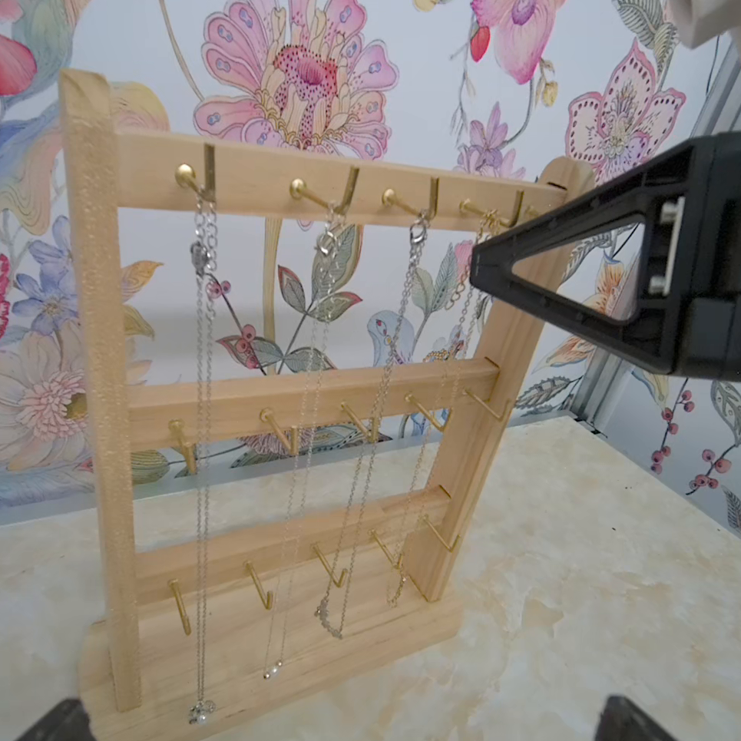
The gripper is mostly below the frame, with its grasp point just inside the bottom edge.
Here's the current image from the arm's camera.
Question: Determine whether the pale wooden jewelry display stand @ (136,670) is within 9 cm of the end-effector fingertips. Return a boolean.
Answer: false

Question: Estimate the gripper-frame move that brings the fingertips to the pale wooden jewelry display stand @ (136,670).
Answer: 10.7 cm left; 13.0 cm down; 12.2 cm forward

